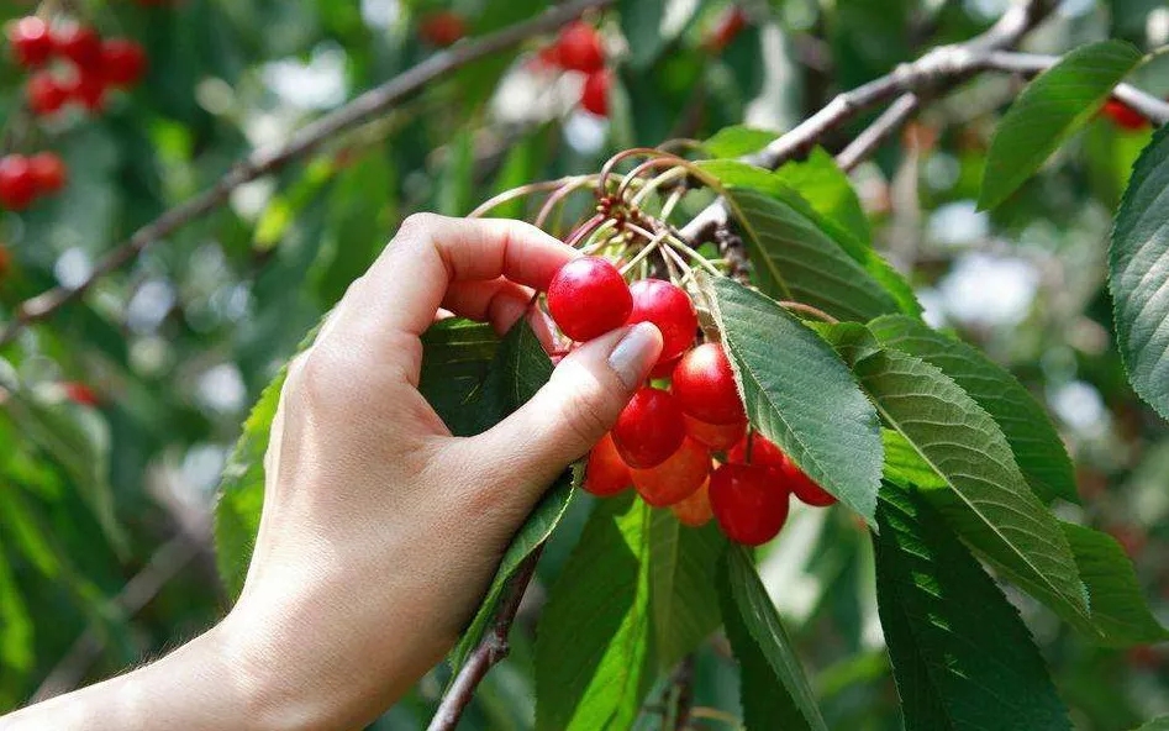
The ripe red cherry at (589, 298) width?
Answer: It's about 2.1 centimetres across.
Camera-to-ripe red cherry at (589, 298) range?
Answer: I'd say 46.0 centimetres.
